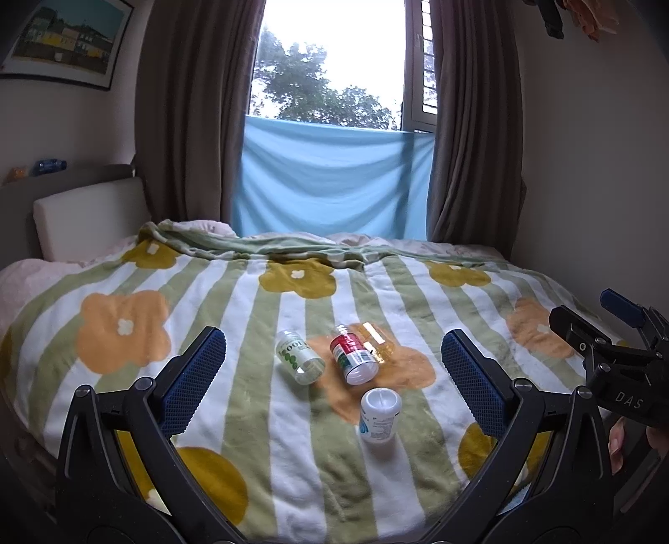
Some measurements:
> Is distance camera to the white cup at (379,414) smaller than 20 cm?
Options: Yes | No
No
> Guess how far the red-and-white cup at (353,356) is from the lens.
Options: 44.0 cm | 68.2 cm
44.0 cm
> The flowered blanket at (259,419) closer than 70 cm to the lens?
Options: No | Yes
Yes
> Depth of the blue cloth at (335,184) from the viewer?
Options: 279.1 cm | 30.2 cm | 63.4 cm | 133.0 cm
133.0 cm
